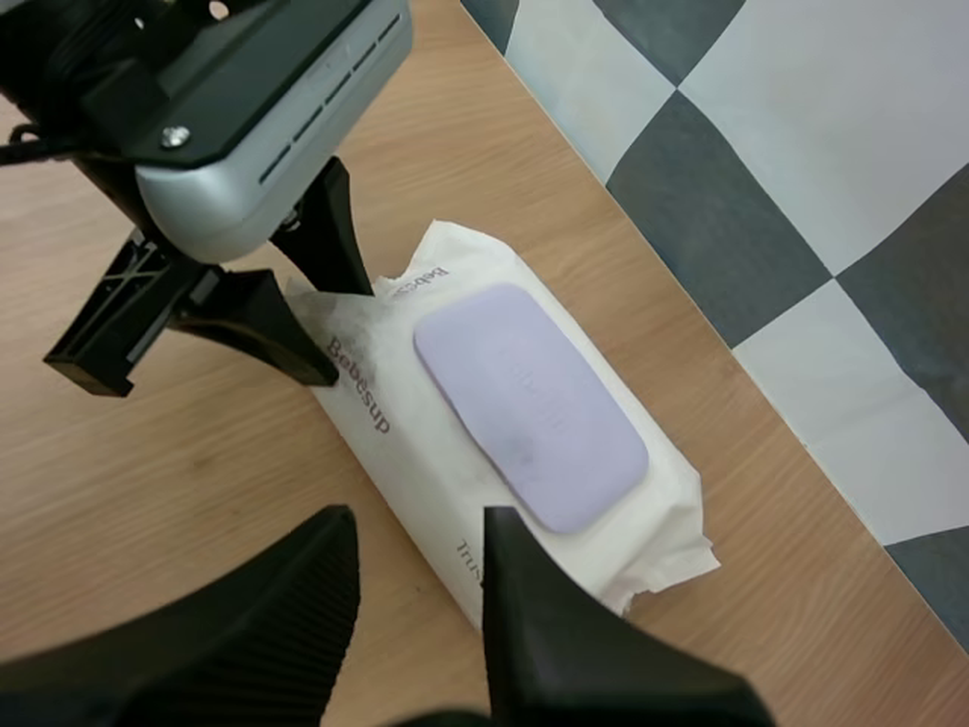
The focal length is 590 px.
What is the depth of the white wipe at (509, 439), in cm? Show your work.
Physical size: about 18.1 cm
Edge pixels: (399, 279), (624, 608)
Apparent size = sqrt((624 - 399)^2 + (608 - 279)^2) = 399 px
Depth = focal length * physical size / apparent size = 590 * 18.1 / 399 = 26.8 cm
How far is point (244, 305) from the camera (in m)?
0.20
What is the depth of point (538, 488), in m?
0.24
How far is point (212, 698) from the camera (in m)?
0.06
